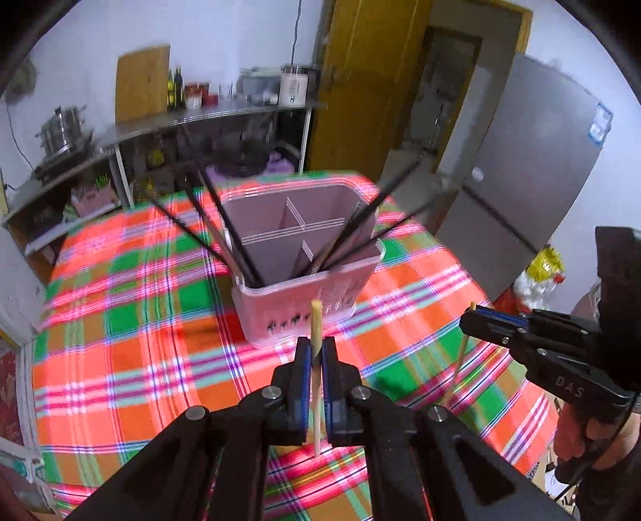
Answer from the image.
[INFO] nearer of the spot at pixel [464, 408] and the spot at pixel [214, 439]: spot at pixel [214, 439]
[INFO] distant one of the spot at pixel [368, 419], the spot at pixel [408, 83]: spot at pixel [408, 83]
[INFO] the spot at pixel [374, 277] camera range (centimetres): 36.5
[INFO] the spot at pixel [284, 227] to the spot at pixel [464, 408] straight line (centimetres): 32.1
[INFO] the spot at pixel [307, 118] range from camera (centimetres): 115.6
